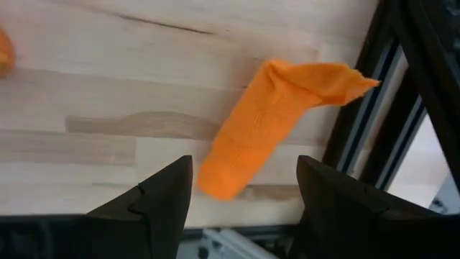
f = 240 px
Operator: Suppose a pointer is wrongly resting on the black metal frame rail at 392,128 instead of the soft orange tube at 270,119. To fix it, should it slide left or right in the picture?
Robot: left
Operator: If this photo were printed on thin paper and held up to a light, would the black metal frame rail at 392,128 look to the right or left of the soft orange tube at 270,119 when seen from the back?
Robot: left
